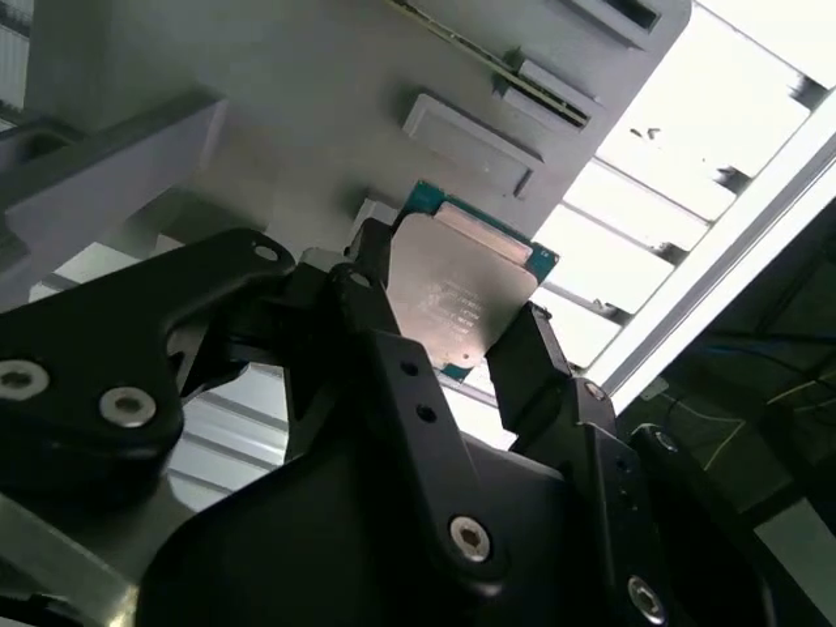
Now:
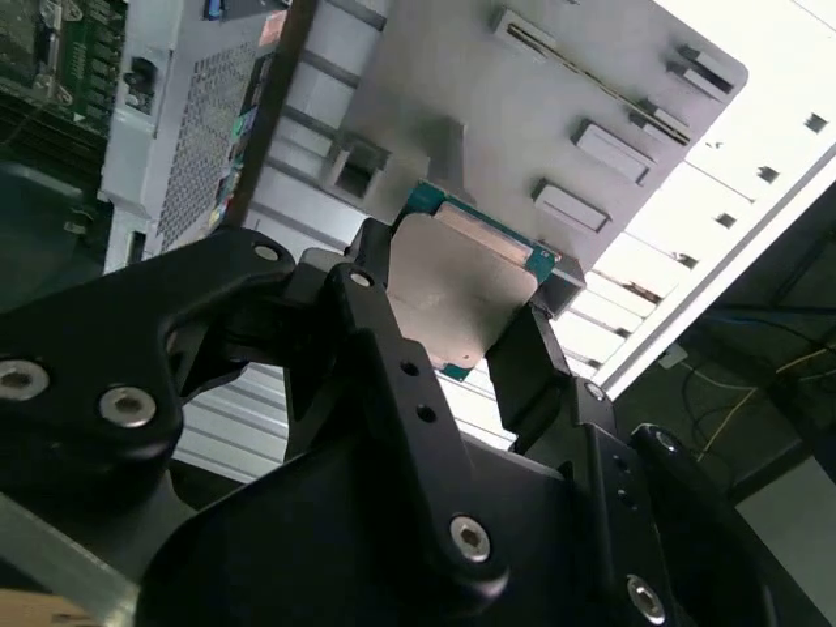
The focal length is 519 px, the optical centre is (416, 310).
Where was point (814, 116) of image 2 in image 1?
[808, 82]
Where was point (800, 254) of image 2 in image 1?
[789, 275]
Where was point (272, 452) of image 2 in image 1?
hidden
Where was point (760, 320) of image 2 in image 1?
[747, 349]
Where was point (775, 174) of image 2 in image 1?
[745, 180]
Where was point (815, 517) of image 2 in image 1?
[813, 564]
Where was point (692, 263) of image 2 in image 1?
[626, 317]
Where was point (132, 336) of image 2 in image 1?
on the gripper
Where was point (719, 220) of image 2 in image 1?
[661, 253]
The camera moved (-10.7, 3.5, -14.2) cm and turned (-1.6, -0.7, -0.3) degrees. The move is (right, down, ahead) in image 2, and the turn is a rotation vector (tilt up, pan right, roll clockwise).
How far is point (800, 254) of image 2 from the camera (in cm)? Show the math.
Match in image 1: (789, 275)
Lens distortion: small
Corrected for the turn = (789, 275) rotated by (1.6, 0.7, 0.3) degrees = (800, 262)
Shift in y = 262 - 254 = 8 px, too small to triangulate
Depth ≈ 122.8 cm
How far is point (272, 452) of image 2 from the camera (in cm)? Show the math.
Match in image 1: hidden, so can't triangulate
Depth ≈ 56.2 cm
